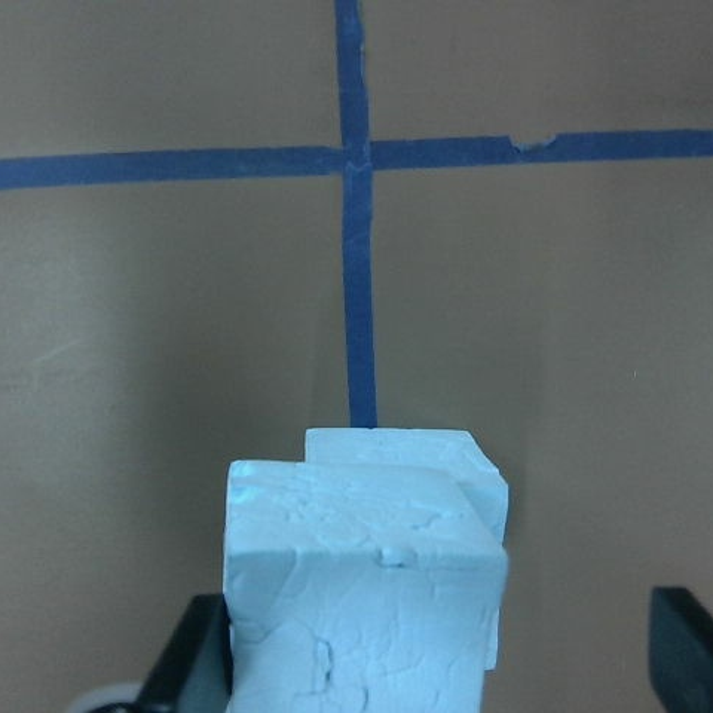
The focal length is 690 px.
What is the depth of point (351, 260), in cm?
24.3
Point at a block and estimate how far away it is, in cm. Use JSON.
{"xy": [366, 571], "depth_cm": 14.7}
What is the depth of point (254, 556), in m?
0.144
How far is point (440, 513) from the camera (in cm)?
16.7
